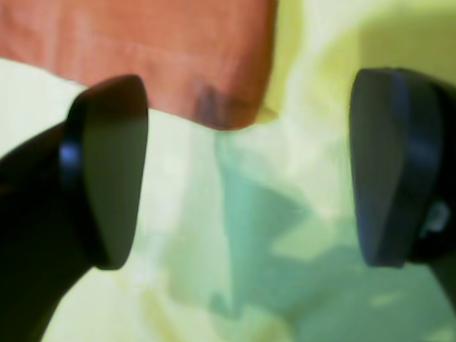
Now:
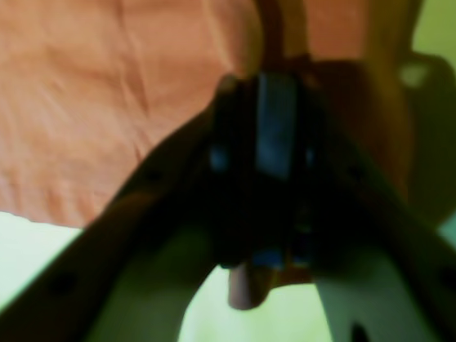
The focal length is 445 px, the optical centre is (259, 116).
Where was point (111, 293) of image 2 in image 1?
on the gripper
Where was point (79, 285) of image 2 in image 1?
on the gripper
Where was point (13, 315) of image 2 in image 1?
on the gripper
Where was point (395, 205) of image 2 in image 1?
on the gripper
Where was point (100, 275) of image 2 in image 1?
on the gripper
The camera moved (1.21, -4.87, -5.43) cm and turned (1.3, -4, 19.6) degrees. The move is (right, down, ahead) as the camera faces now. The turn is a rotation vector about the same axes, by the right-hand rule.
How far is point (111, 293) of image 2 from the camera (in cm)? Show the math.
Match in image 1: it moves with the camera, so can't triangulate
Depth by eye ≈ 6.0 cm
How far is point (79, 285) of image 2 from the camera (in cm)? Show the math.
Match in image 1: it moves with the camera, so can't triangulate
Depth by eye ≈ 6.1 cm
